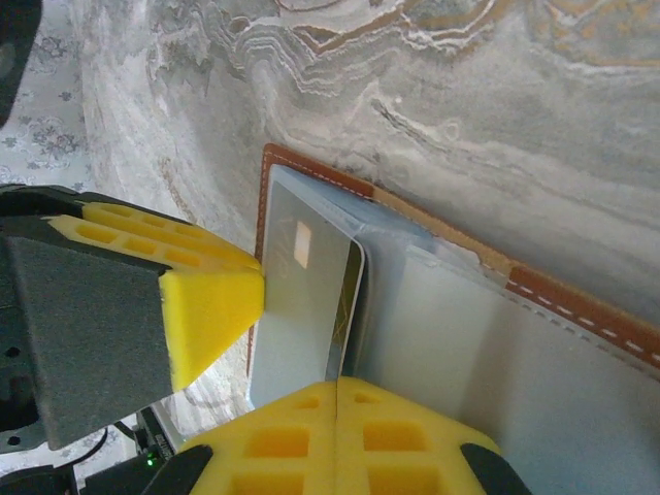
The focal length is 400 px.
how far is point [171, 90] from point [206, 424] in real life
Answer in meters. 0.206 m
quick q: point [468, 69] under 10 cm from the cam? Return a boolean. true
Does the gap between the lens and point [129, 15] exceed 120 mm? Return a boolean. true
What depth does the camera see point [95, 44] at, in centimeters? 36.8 cm
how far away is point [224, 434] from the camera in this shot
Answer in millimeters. 67 mm
